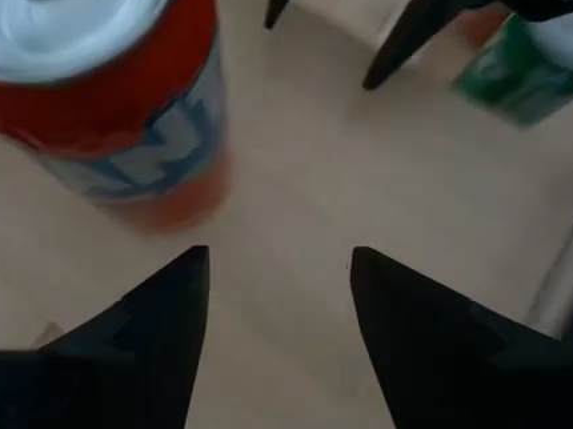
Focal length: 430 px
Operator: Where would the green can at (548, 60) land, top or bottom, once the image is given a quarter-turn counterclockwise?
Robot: top
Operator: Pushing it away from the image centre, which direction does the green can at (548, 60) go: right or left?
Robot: right
